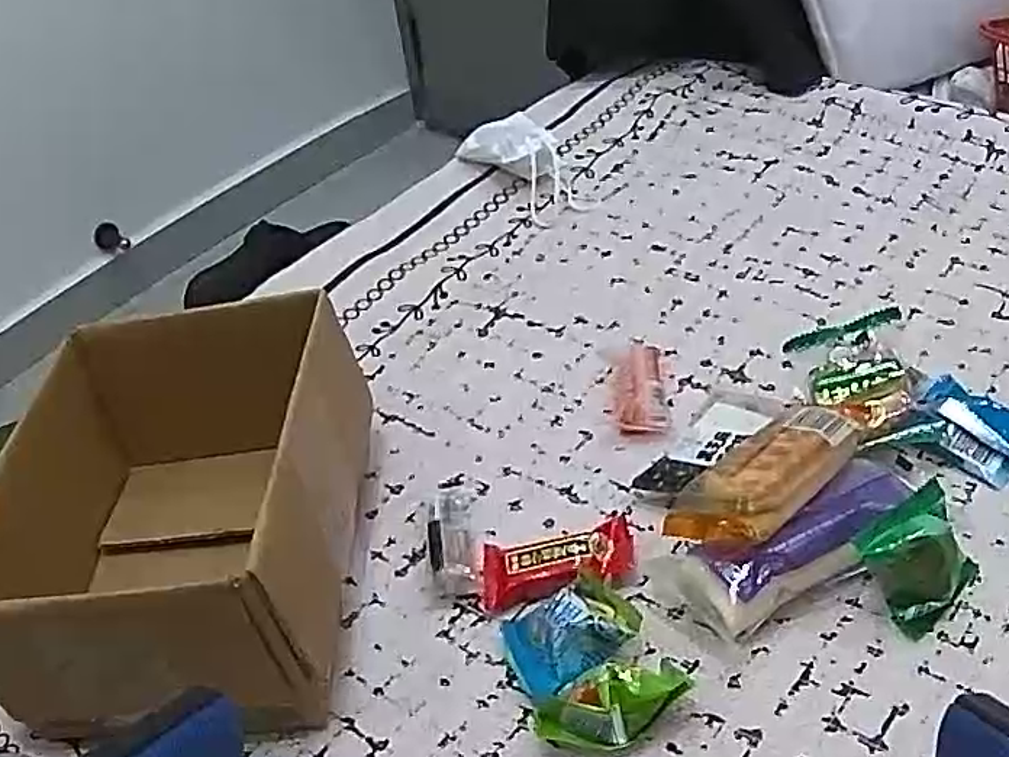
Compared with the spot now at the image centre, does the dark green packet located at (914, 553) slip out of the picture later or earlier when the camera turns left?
earlier
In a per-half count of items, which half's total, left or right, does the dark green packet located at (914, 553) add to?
right
